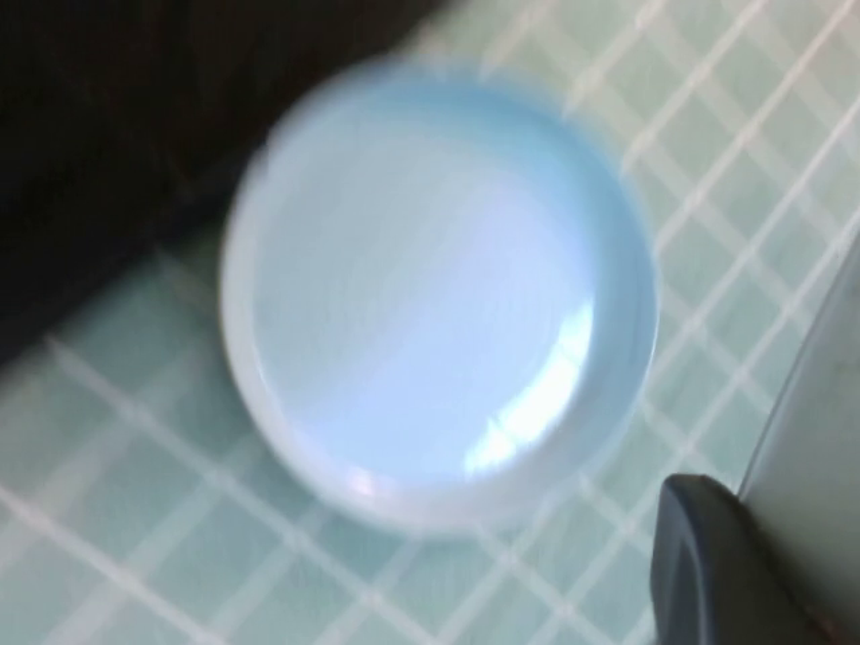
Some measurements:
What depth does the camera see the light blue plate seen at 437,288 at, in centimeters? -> 35.6cm
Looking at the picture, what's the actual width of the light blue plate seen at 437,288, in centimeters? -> 19.5cm
